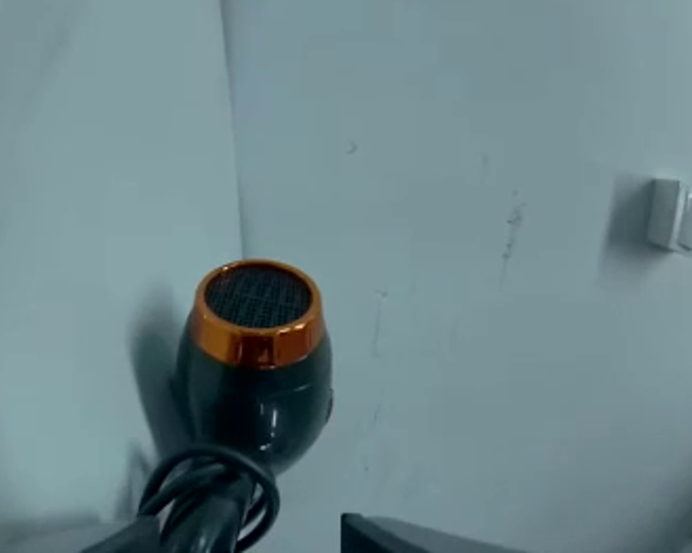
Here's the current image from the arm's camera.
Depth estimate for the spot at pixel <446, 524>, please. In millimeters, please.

520

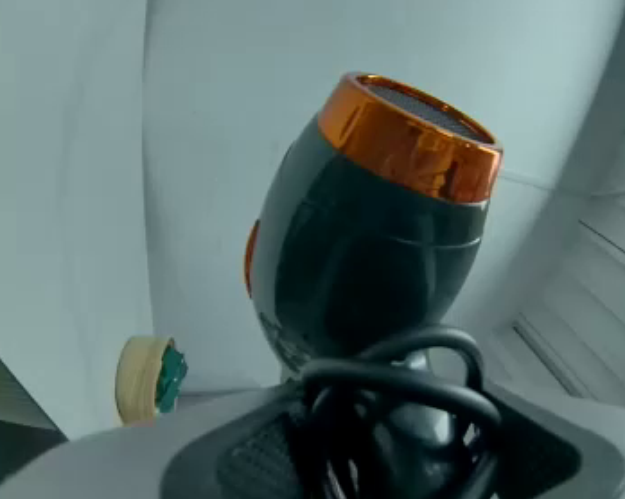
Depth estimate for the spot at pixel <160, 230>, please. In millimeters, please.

738

